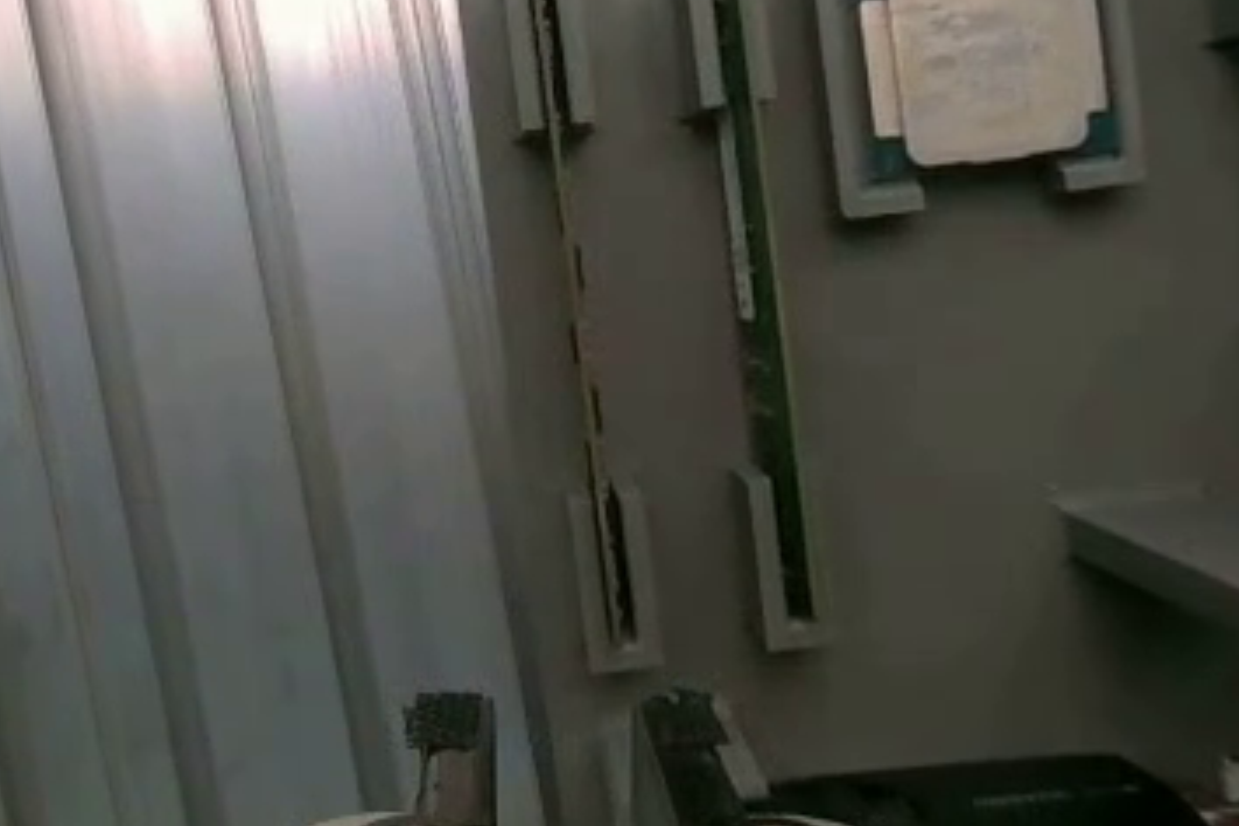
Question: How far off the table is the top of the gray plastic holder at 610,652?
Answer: 29 mm.

